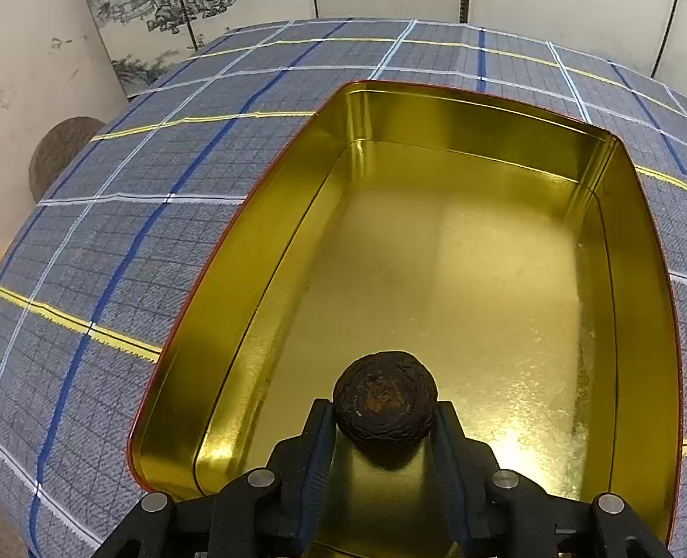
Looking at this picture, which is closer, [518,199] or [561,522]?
[561,522]

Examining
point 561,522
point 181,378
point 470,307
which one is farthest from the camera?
point 470,307

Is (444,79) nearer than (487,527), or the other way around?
(487,527)

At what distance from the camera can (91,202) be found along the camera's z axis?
263 mm

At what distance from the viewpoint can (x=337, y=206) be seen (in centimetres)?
20.3

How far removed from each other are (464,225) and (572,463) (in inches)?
5.18

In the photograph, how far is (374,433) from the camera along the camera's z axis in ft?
0.330

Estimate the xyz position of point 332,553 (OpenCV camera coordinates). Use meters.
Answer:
(-0.006, 0.094, 0.098)

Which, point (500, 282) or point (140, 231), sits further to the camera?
point (140, 231)

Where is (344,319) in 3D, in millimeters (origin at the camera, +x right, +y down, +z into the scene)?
(1, 18, 162)

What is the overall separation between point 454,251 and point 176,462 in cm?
16.1

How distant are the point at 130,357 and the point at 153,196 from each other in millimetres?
134

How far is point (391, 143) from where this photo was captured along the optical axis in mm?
226

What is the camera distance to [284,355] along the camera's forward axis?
0.155m

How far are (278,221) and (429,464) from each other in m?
0.125

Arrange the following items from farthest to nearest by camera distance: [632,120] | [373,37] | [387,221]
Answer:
1. [373,37]
2. [632,120]
3. [387,221]

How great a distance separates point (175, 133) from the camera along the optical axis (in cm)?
30.0

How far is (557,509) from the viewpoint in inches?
2.24

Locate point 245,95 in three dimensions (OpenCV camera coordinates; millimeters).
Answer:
(-102, -188, 322)

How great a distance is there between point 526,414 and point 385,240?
4.30 inches

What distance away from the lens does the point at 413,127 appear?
21.3cm

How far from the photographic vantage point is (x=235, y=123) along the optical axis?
0.940 ft

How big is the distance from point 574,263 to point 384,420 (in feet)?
0.455
